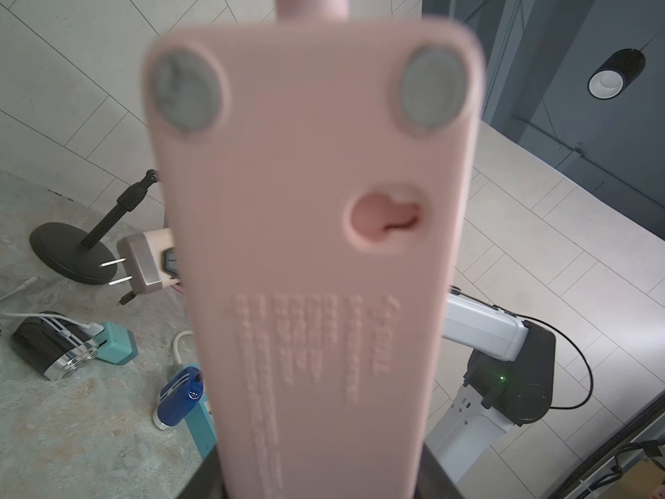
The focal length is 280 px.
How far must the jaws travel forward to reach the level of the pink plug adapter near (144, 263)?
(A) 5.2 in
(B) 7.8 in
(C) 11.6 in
(A)
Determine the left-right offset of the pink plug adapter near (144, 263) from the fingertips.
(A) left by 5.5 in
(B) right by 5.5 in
(A)
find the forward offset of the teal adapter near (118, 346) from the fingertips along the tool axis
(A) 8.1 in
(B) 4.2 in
(A)
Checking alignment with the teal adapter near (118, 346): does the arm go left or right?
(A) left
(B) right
(A)
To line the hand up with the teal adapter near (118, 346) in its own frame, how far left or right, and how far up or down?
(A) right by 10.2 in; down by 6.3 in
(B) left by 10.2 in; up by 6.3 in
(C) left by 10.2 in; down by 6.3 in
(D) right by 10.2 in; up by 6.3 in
(C)
